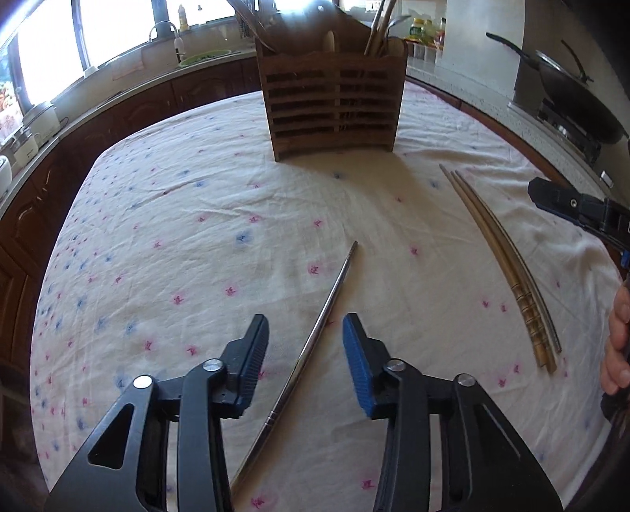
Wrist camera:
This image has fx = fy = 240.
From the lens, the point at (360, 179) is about 0.22 meters away.
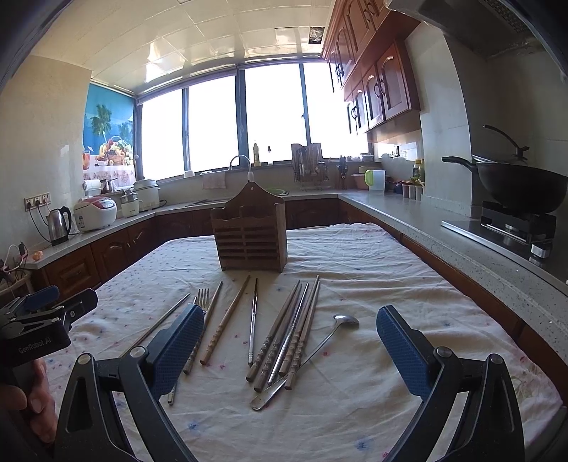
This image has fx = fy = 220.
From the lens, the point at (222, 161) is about 2.11 meters away.
